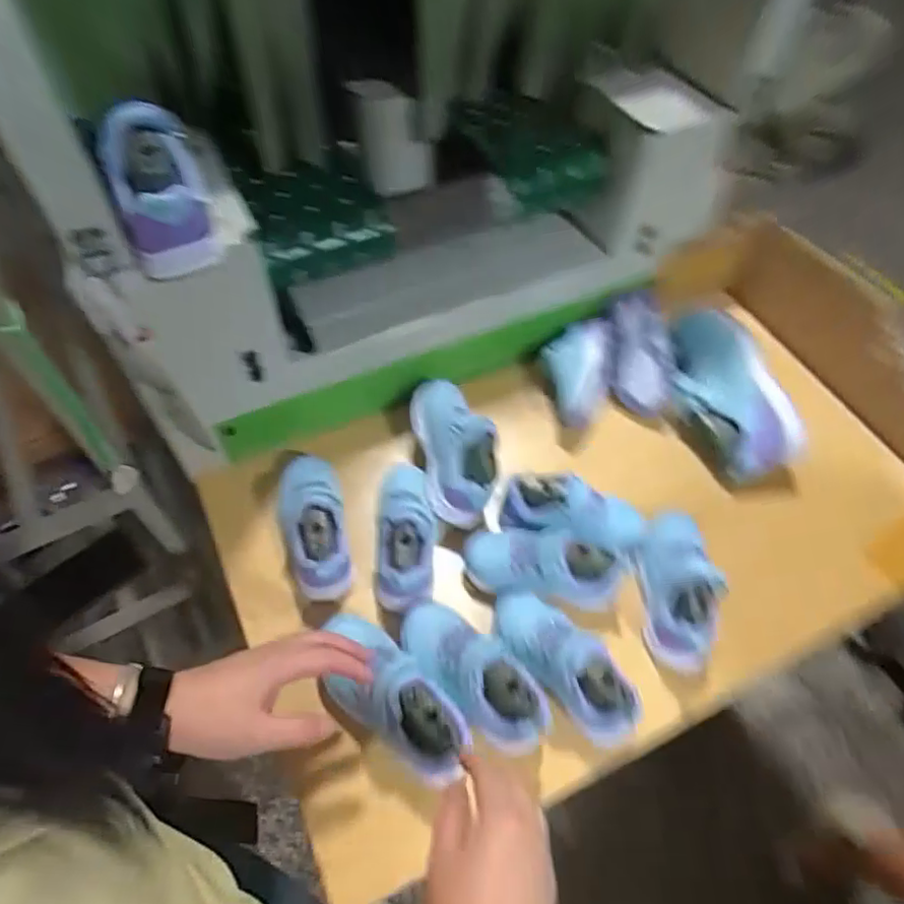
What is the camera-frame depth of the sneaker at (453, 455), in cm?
70.3
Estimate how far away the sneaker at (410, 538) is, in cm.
65.9
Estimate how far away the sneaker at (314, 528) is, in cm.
67.0
